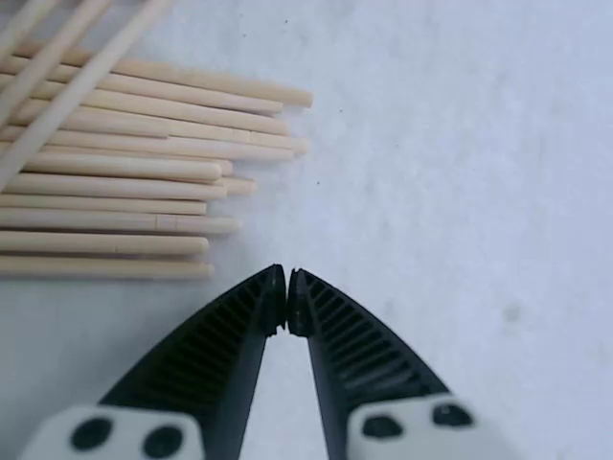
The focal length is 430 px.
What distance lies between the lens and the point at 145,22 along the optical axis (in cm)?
13.7

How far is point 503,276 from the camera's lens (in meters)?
0.175

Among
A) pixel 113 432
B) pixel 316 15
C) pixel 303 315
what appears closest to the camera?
pixel 113 432

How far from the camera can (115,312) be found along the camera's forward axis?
0.440 feet

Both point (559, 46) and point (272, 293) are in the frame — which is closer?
point (272, 293)

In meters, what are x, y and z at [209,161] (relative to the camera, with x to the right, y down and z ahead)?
(-0.030, -0.020, 0.141)

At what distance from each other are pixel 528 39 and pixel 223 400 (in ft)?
0.641

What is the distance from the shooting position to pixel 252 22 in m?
0.159

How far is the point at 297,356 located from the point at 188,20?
0.123 m

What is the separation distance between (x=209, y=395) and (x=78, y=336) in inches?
2.65

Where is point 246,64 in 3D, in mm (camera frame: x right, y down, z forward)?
(-20, -57, 156)

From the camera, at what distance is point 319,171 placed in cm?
15.9

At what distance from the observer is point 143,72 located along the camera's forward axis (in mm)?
138

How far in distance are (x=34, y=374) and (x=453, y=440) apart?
116 mm

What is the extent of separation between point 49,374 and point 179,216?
0.059 meters

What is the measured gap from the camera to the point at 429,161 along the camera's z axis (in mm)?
172

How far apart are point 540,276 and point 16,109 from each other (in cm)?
19.5

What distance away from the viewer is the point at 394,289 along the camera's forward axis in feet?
0.529

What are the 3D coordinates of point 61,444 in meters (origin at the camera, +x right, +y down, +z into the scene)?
(-0.039, 0.036, 0.070)

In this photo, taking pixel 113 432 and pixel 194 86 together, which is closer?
pixel 113 432

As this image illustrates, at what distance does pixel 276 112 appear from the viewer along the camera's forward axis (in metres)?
0.154

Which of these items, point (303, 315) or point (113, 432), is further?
point (303, 315)

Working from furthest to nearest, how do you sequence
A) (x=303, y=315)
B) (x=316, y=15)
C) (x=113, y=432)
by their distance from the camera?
(x=316, y=15), (x=303, y=315), (x=113, y=432)
